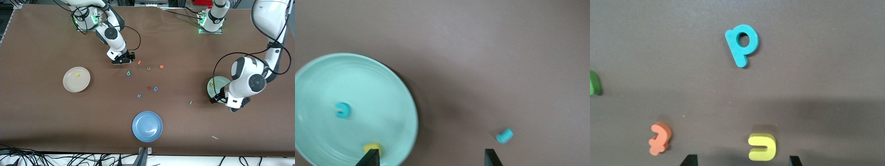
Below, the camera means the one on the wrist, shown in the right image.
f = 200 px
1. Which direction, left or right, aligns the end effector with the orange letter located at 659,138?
Left
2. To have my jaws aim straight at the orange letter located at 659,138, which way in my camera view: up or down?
Up
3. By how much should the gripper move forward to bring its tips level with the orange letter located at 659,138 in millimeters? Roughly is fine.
25 mm
